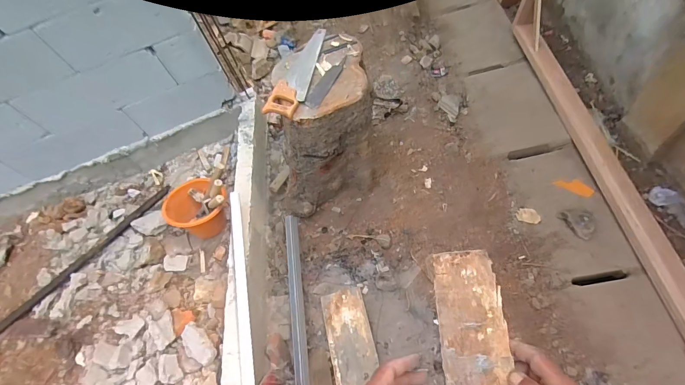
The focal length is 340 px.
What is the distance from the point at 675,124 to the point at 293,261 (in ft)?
5.134

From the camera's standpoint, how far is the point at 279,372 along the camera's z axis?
121.0 cm

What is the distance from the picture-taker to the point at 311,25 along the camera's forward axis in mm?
2342

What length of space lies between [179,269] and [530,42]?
2.091 metres

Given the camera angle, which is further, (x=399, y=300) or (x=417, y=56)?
(x=417, y=56)

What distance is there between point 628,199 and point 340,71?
1.253 metres

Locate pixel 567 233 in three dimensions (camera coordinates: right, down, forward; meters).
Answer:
(0.936, 0.172, 1.435)

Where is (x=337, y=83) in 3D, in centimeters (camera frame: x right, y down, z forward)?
(-1.9, -38.1, 120.3)

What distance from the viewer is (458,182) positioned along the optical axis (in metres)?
1.593

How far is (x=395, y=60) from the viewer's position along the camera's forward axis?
2.024 metres

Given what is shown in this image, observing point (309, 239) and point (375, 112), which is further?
point (375, 112)

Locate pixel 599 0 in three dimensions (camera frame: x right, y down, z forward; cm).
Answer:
(125.7, -94.1, 168.9)

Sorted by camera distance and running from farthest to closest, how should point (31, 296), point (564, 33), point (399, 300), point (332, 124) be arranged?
point (564, 33), point (31, 296), point (399, 300), point (332, 124)

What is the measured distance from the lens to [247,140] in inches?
62.46

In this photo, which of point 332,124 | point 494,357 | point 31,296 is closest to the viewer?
point 494,357

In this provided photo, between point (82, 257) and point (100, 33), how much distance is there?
3.128 feet

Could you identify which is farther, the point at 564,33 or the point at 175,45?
the point at 564,33

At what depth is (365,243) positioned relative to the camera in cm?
147.5

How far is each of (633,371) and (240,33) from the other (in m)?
2.904

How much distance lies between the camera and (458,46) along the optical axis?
2181 millimetres

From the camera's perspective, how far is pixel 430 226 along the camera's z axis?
1.492 metres

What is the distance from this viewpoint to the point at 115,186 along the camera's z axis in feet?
6.079

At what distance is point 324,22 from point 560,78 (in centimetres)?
143.7
